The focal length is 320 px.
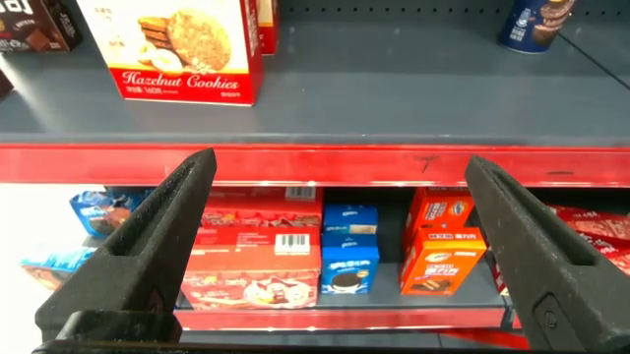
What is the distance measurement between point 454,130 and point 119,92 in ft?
1.185

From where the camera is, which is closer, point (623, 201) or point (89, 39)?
point (89, 39)

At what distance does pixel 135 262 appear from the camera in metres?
0.075

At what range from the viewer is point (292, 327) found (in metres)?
0.623

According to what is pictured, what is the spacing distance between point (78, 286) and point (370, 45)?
16.87 inches

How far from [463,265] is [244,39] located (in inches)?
19.39

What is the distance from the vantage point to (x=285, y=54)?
41.4 centimetres

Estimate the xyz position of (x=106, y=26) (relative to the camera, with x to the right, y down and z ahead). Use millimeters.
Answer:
(-194, -151, 303)

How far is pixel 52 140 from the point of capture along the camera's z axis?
312 millimetres

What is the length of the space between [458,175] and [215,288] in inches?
16.62

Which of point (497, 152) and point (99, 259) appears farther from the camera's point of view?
point (497, 152)

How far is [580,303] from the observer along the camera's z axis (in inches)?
2.70

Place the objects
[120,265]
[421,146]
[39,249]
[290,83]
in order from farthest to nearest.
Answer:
[39,249]
[290,83]
[421,146]
[120,265]

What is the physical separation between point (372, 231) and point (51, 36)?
1.803 feet

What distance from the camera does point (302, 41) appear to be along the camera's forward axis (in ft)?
1.423

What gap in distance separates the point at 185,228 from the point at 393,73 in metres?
0.344

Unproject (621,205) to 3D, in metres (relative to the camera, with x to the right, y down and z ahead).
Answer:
(0.645, 0.042, 0.662)

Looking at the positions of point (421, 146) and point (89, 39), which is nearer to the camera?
point (421, 146)

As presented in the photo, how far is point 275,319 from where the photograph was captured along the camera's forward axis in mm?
609

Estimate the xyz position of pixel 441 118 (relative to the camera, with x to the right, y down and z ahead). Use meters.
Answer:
(0.130, -0.066, 0.322)

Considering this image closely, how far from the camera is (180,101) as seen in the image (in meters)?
0.351

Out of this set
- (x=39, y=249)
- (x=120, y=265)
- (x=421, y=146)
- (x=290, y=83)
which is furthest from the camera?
(x=39, y=249)

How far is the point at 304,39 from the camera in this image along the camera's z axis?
438 mm
